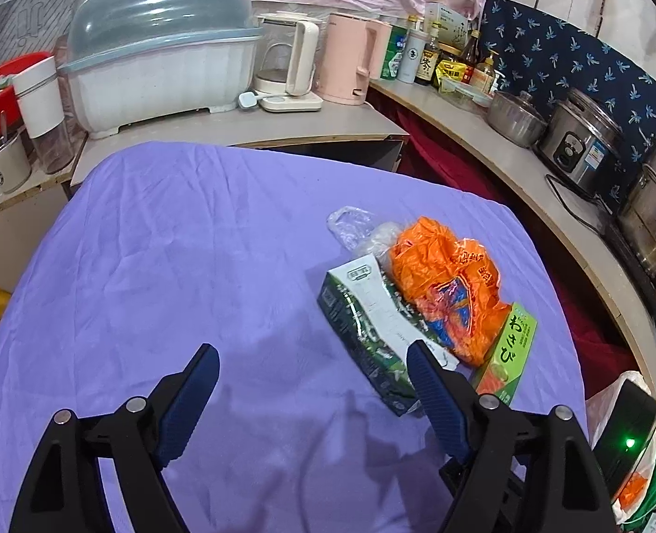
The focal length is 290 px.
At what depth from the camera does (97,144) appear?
1.256ft

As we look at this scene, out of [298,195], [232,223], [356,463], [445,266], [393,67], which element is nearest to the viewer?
[356,463]

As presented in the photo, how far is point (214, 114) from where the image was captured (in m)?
0.496

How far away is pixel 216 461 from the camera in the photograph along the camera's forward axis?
146mm

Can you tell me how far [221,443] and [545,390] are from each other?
32.1 centimetres

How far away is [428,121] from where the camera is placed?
0.581m

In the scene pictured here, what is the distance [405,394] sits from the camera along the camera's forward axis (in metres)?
0.178

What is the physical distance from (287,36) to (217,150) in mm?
403

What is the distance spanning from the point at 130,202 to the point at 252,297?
0.191m

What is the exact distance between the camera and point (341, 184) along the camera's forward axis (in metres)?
0.356

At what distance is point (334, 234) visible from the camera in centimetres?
29.5

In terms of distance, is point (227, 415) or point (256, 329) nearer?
point (227, 415)

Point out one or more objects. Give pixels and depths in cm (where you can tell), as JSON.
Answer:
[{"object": "orange bag", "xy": [446, 285], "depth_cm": 21.7}, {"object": "clear plastic wrap", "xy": [350, 227]}, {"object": "curved counter", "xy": [521, 178], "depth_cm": 47.7}, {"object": "carton", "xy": [366, 327], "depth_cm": 19.9}, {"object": "purple cloth", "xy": [170, 252], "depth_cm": 23.8}, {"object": "rice cooker", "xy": [582, 135]}]

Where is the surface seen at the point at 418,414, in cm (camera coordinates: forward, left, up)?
(19.7, -7.2, -11.6)

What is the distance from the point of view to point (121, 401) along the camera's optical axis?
150 millimetres

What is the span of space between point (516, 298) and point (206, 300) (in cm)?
34.5

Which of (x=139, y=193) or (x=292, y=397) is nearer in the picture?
(x=292, y=397)

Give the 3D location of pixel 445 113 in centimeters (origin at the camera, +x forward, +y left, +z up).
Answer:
(62.7, -31.0, 39.5)
